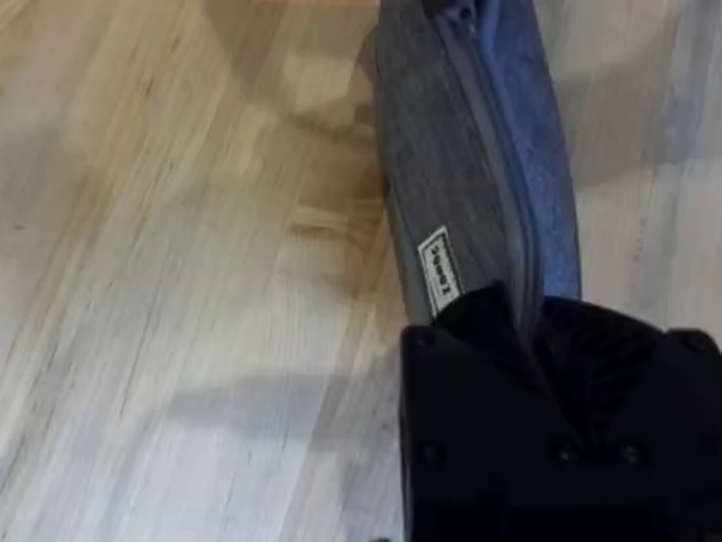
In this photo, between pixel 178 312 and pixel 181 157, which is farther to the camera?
pixel 181 157

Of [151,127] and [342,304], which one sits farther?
[151,127]

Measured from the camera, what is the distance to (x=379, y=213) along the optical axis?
298 mm

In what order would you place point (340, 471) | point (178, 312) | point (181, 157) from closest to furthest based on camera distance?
point (340, 471) → point (178, 312) → point (181, 157)

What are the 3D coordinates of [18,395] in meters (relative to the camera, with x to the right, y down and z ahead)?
(-0.166, 0.060, 0.274)

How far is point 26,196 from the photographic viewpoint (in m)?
0.300

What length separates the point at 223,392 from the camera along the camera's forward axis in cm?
27.4

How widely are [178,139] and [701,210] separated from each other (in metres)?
0.295

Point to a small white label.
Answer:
[439,271]

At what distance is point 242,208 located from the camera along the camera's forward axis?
298 millimetres

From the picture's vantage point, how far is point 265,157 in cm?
30.6

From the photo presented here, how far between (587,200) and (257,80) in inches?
7.81

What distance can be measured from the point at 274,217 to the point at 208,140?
59mm

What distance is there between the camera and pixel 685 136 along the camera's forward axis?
1.017 ft

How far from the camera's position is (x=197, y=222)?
297 mm

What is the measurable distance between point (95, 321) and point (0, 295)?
50 millimetres

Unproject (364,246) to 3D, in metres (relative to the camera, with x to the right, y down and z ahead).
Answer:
(0.002, -0.013, 0.293)

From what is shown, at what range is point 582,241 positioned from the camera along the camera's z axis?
0.295 metres
